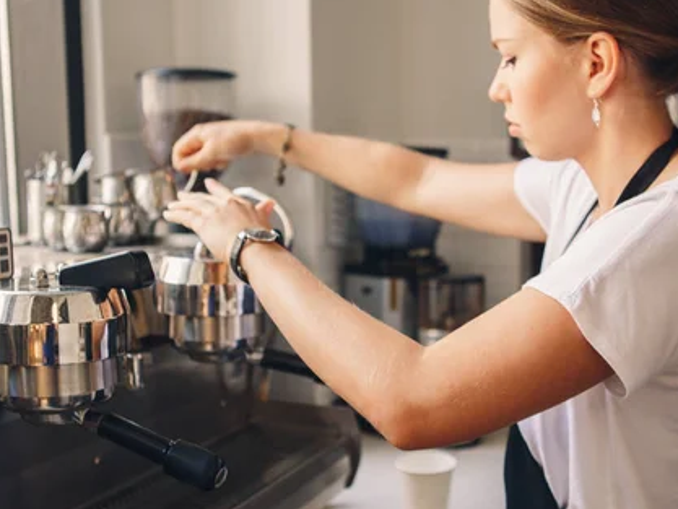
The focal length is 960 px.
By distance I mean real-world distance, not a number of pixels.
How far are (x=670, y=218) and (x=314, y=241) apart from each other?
3.75 feet

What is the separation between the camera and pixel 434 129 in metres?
2.28

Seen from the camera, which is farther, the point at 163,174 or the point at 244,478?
the point at 163,174

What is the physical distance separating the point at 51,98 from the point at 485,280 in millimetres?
1043

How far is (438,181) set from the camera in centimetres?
142

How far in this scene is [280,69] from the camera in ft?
6.29

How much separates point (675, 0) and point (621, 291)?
12.6 inches

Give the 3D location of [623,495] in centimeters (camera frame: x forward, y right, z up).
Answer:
(95, 28, -24)

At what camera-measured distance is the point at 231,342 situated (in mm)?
1097

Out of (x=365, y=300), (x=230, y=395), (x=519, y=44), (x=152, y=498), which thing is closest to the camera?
(x=519, y=44)

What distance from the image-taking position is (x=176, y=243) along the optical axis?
148cm

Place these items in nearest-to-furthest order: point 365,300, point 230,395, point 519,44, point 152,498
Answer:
1. point 519,44
2. point 152,498
3. point 230,395
4. point 365,300

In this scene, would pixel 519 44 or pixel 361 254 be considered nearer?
pixel 519 44

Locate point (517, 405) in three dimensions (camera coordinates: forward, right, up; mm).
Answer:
(829, 156, -132)

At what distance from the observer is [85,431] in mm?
1107

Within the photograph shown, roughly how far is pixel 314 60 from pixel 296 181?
239 millimetres

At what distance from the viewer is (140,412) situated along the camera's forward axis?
3.96 ft

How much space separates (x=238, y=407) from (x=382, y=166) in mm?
407

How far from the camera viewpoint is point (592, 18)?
2.96 ft

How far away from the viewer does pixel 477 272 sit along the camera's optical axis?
226 centimetres

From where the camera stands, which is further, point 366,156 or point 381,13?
point 381,13

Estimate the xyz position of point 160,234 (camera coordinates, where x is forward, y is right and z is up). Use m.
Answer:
(1.65, -0.31, 0.03)

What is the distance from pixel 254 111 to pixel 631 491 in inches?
48.1
